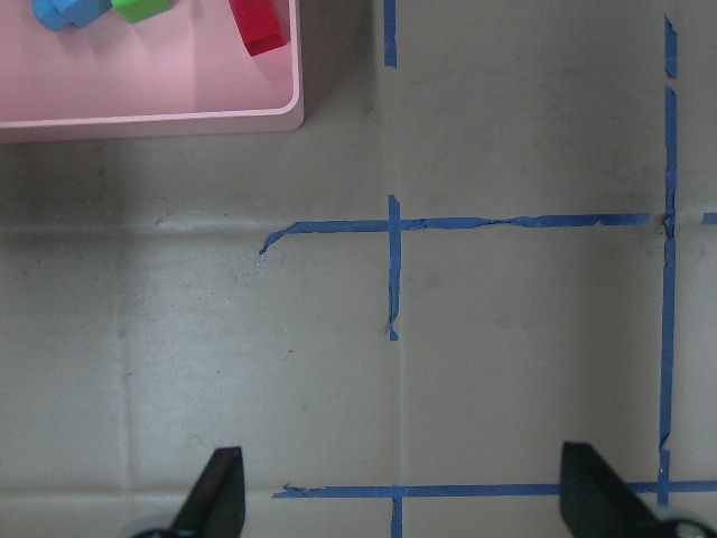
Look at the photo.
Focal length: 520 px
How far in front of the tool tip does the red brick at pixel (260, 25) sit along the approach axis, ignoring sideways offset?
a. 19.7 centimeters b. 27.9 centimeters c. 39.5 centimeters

b.

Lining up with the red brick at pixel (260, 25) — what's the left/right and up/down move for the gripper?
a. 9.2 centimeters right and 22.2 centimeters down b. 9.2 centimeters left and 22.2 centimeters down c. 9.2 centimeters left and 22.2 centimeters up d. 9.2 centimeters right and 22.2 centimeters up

c.

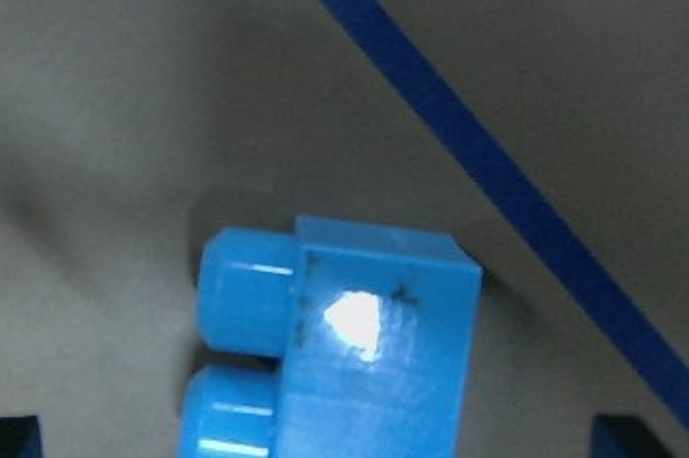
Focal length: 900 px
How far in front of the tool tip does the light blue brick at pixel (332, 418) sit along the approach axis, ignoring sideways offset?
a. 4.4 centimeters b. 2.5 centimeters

b.

